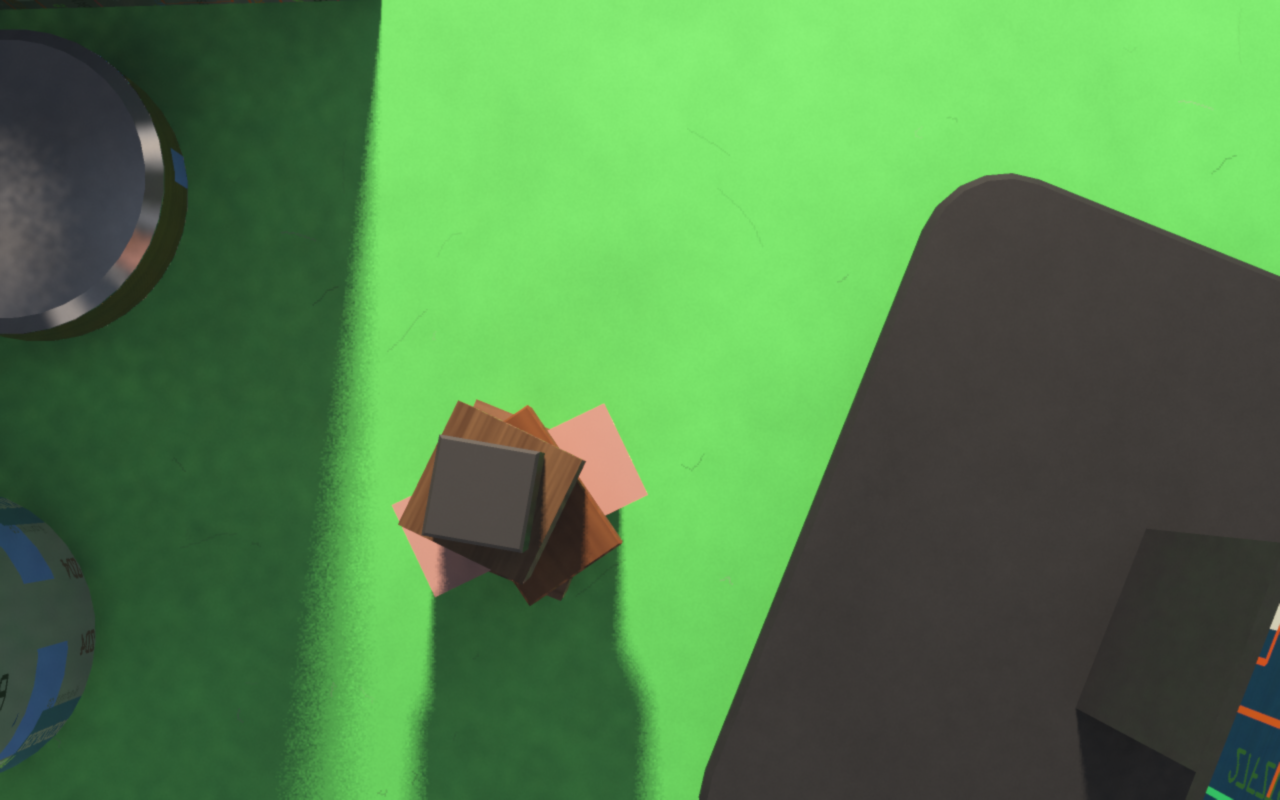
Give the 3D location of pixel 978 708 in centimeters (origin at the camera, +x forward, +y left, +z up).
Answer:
(50.9, -9.6, -8.8)

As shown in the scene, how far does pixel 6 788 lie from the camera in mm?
518

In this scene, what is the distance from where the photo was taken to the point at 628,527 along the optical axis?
20.51 inches

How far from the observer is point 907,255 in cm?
52.4

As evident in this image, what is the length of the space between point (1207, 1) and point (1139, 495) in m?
0.148

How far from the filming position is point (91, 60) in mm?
493

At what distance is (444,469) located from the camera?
0.376m

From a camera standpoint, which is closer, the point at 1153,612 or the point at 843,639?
the point at 1153,612

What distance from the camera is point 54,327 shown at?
493 mm

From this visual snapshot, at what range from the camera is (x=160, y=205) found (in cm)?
49.4

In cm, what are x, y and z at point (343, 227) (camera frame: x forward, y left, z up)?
(52.5, 8.7, 5.1)

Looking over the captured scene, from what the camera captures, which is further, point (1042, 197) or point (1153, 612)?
point (1042, 197)

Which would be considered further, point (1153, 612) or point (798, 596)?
point (798, 596)

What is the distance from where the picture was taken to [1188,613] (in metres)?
0.446

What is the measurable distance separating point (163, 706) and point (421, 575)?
84 millimetres

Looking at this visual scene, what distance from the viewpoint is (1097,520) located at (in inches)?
20.12

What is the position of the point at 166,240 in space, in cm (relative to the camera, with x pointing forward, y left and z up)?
(50.7, 13.4, 4.5)

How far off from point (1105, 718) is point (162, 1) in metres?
0.335

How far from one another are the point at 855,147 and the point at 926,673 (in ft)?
0.506

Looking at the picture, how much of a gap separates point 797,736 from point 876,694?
0.026 metres

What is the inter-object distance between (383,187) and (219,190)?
4.8cm
